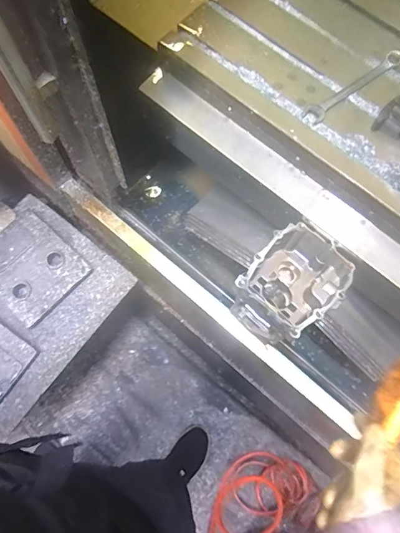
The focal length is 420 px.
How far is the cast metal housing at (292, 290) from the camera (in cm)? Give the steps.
Opposite edges: (331, 240), (248, 330)
True size ~ 27.0 cm
Size in the image = sqrt((331 - 248)**2 + (330 - 240)**2) = 122 px
Distance from the camera = focal length * true size / size in the image = 420 * 27.0 / 122 = 93.0 cm
